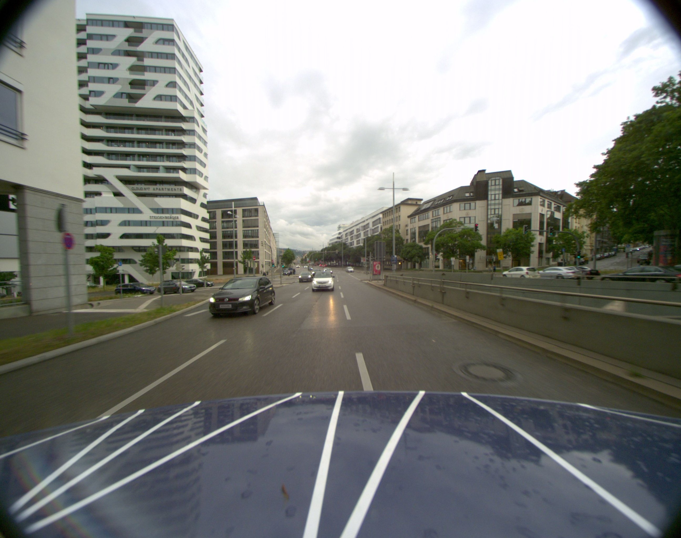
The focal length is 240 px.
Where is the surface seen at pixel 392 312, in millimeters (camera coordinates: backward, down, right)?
(-9060, 1545, 1934)

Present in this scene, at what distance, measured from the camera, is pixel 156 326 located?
781 cm

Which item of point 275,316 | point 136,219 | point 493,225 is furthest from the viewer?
point 493,225

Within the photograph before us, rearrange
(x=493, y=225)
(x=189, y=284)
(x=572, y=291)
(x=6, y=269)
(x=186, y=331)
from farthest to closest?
(x=493, y=225) → (x=189, y=284) → (x=6, y=269) → (x=572, y=291) → (x=186, y=331)

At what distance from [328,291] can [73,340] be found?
541 inches

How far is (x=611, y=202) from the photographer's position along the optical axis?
73.5ft

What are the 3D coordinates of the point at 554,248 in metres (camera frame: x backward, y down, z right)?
(-55.87, -5.46, 49.61)

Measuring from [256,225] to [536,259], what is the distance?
78.2 m

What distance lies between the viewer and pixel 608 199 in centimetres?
2253

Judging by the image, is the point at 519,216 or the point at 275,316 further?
the point at 519,216

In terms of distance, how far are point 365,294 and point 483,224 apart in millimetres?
57438

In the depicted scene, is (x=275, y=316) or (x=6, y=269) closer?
(x=275, y=316)

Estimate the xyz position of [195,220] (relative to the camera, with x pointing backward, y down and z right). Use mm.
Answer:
(-64297, -13753, -39399)

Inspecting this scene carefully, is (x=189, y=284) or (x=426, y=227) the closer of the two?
(x=189, y=284)

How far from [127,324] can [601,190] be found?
3456cm

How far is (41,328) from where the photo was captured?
792 centimetres

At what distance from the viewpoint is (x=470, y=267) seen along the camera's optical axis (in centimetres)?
6256

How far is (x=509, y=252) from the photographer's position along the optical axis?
5318 centimetres

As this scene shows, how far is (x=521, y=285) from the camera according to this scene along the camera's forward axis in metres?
16.5

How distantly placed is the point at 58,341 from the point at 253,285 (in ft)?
18.4

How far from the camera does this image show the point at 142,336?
673 centimetres

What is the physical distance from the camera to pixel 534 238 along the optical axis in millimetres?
49522

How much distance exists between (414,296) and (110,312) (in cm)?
1461
